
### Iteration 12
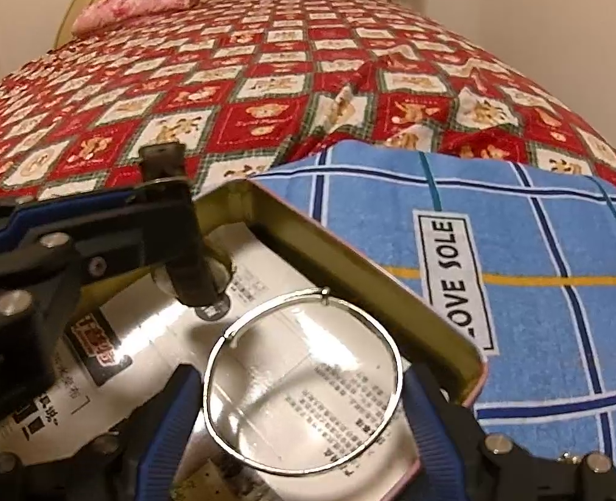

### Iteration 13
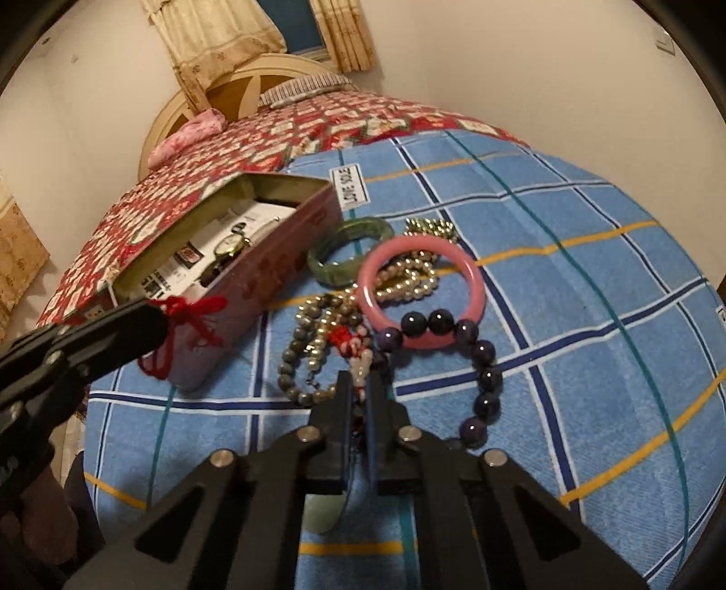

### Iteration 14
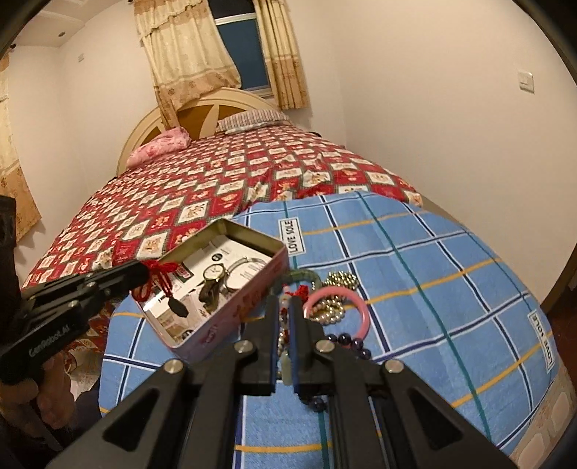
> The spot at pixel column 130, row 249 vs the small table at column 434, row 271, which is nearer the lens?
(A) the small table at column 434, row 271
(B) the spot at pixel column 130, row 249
(A)
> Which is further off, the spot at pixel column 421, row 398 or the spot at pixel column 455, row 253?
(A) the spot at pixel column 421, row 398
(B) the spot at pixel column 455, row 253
(B)
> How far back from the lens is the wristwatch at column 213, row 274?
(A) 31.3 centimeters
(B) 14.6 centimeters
(A)
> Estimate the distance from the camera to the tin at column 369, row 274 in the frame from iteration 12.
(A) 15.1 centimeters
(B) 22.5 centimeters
(A)
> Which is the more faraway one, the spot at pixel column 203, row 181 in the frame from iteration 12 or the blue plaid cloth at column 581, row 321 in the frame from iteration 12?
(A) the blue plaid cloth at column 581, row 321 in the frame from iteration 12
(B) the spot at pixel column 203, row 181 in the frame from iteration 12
(B)
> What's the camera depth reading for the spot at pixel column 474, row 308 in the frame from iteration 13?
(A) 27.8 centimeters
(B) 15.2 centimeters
(B)
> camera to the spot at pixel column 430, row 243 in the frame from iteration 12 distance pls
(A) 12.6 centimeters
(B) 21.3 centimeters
(B)
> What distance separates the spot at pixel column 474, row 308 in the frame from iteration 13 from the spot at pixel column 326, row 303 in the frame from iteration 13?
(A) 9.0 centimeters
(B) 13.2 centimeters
(A)
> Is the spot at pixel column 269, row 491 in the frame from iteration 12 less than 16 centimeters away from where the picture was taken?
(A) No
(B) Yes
(B)
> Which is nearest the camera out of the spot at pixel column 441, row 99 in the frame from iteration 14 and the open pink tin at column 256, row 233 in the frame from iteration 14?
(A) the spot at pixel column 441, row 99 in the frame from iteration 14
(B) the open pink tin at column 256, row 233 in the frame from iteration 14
(B)
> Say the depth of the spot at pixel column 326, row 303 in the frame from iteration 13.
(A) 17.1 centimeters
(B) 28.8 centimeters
(A)
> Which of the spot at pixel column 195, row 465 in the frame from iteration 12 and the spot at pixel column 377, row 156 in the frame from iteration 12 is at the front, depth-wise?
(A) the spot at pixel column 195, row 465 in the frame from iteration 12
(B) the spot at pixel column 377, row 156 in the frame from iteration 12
(A)
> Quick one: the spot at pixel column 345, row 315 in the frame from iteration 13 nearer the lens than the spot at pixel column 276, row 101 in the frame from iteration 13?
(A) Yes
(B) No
(A)
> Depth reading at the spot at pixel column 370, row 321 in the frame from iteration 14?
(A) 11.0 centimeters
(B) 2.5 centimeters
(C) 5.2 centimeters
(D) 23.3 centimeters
(D)
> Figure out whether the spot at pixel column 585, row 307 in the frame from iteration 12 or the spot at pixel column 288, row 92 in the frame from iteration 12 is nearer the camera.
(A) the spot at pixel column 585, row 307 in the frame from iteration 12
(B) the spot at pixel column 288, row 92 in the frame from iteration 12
(A)
